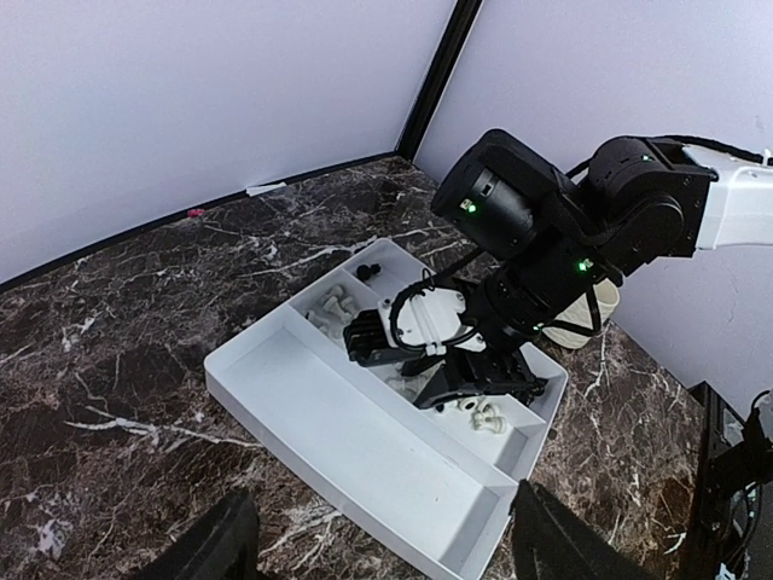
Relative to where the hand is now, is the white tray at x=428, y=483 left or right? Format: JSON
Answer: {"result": "right"}
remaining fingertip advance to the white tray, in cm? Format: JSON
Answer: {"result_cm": 16.6}
